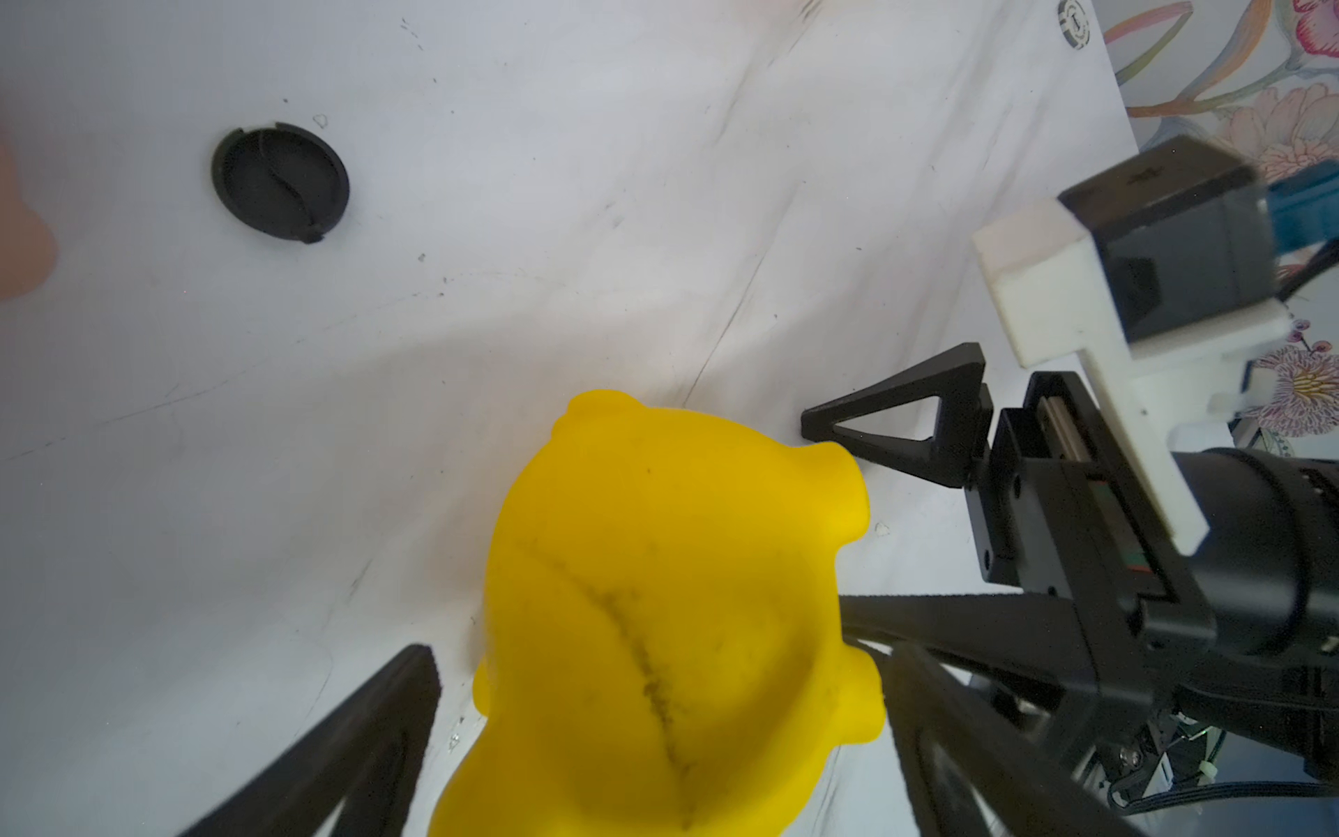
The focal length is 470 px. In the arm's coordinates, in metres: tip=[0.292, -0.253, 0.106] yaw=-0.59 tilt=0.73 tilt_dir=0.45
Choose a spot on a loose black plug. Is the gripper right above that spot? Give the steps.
Loose black plug: pixel (282, 182)
Where the gripper would land: (563, 582)
Offset right in the picture ~ -0.095 m
Offset up in the picture ~ 0.126 m
Picture right, in the arm's axes = (cos(yaw), sin(yaw)) = (cos(-0.59), sin(-0.59)) = (0.831, -0.556)
Picture up, in the arm's axes = (-sin(yaw), cos(yaw)) = (0.556, 0.831)
Move = offset right * picture right + offset up * picture up = -0.095 * (0.831, -0.556) + 0.126 * (0.556, 0.831) = (-0.009, 0.158) m
Goal = tip + move = (0.292, -0.253) + (-0.009, 0.158) = (0.283, -0.095) m
Length of the move = sqrt((-0.009)**2 + 0.158**2) = 0.158 m
Lined up (within 0.02 m)? 0.158 >= 0.02, so no
